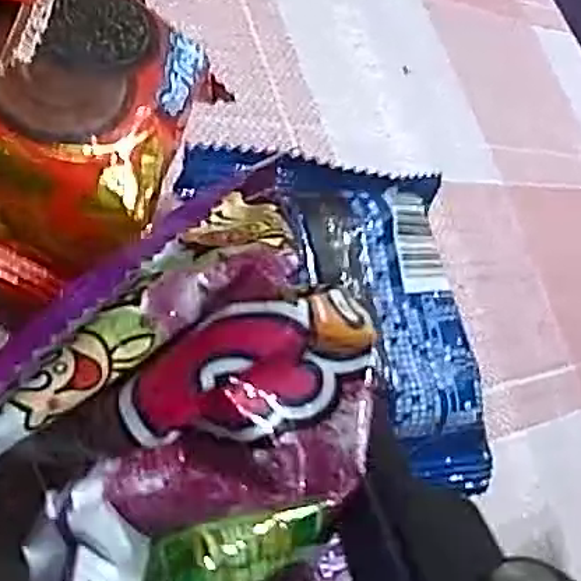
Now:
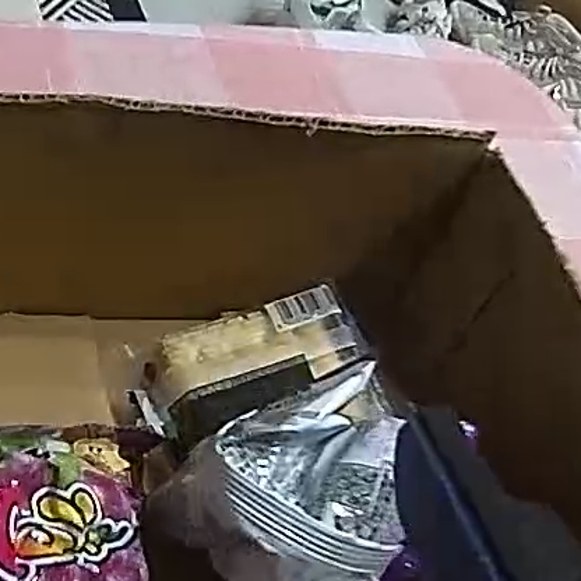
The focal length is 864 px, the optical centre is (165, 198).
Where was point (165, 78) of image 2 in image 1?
out of view
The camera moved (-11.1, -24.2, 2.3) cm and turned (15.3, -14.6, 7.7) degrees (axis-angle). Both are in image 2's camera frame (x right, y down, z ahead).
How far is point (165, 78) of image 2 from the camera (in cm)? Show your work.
Match in image 1: out of view, so can't triangulate
Estimated depth ≈ 51.2 cm
